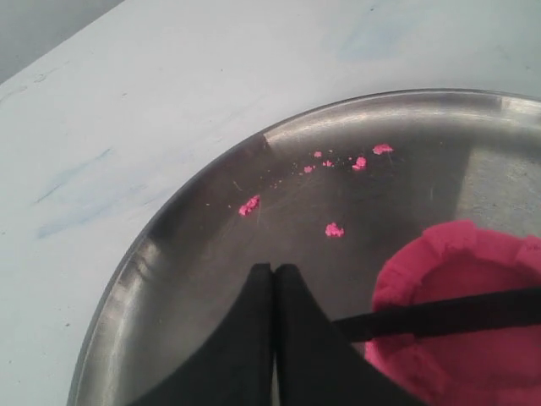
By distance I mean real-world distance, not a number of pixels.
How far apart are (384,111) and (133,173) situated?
0.511ft

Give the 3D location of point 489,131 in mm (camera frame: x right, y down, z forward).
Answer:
(109, -26, 209)

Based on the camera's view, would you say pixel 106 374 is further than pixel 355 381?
Yes

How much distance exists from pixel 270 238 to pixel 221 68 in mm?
167

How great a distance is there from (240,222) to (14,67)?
1.220 feet

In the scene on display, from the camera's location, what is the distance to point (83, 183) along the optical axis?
266mm

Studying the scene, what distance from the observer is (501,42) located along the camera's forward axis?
10.50 inches

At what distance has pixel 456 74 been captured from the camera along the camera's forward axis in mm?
255

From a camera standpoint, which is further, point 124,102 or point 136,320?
point 124,102

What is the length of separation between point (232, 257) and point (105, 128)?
0.160 meters

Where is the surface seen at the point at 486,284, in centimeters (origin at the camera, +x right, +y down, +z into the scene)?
(6.7, 3.1, 12.9)

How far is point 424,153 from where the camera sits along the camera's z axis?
214 millimetres

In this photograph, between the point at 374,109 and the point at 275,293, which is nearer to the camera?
the point at 275,293

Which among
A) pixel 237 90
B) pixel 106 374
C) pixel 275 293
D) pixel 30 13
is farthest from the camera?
pixel 30 13

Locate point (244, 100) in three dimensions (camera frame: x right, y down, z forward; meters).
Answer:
(-0.017, -0.058, 0.286)

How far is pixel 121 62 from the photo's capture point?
35.9 centimetres

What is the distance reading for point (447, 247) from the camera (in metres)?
0.132

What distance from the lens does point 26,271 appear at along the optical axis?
0.226m

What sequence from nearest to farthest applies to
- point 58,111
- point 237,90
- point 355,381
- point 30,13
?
point 355,381, point 237,90, point 58,111, point 30,13

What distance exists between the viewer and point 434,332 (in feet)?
0.421

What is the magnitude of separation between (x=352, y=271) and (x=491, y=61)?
169 millimetres

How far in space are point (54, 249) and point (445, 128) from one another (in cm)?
22.1

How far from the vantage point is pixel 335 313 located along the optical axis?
0.170 metres
